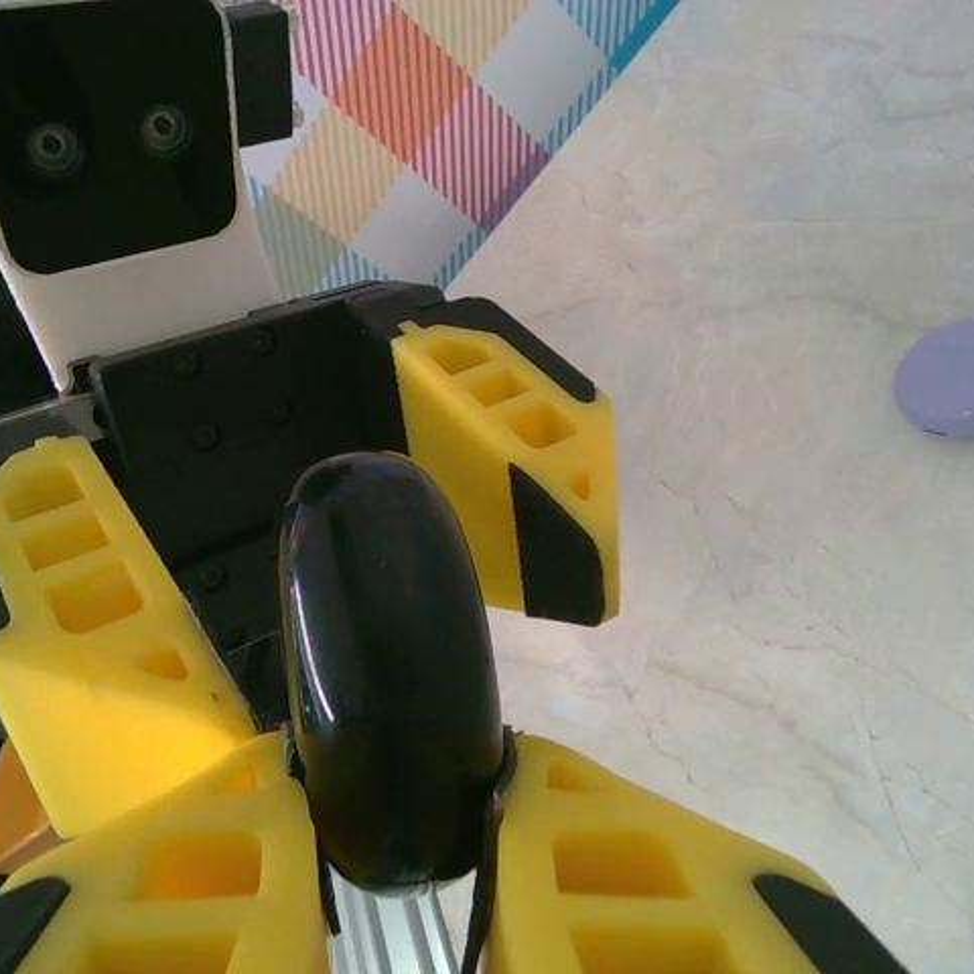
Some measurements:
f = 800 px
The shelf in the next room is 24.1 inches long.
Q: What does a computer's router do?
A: Directs data between networks
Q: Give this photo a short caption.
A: Yellow-fingered grippers around a glossy black object
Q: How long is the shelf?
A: 24.1 inches
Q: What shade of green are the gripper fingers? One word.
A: Yellow
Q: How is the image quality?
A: The picture is a little soft and grainy, but the main objects are easy to make out.
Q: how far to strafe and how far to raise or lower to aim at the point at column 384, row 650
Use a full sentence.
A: 0 cm to the left and 3 cm up should do it.
